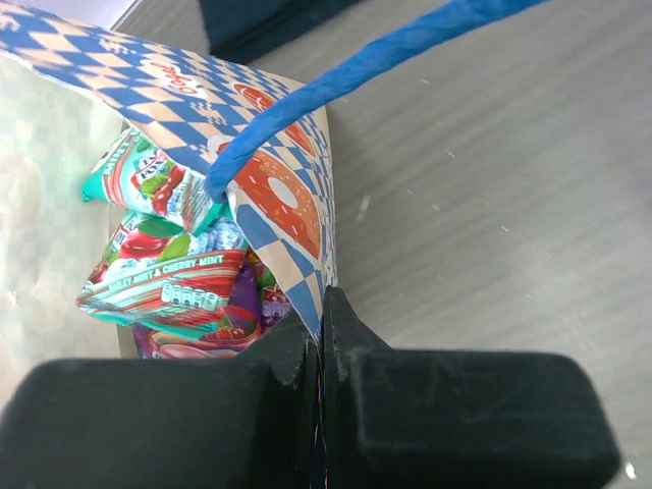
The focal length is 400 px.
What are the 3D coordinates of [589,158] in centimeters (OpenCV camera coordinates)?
(18.3, -6.1, 27.6)

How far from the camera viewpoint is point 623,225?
0.885 ft

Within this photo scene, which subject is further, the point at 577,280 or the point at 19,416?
the point at 577,280

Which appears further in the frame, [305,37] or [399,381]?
[305,37]

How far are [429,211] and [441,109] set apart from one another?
8.1 centimetres

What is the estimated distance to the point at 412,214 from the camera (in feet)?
1.074

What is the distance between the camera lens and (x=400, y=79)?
32.5 cm

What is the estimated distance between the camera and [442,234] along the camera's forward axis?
0.319 m

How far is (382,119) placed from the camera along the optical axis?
33.3 cm

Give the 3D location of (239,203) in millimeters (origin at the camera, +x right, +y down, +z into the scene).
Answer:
(-22, -11, 100)

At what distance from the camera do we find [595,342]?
28.0 centimetres

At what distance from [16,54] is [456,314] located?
30.1 cm

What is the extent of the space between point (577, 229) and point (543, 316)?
0.067 meters

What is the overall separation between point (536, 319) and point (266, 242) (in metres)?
0.265

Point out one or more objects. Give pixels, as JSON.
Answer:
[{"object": "blue cord handle", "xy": [347, 71]}, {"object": "teal pouch", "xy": [143, 181]}, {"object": "red-and-green pouch", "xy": [168, 280]}]

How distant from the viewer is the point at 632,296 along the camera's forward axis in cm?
27.0

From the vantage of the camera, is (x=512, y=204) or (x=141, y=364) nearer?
(x=141, y=364)

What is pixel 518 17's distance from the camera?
288 millimetres
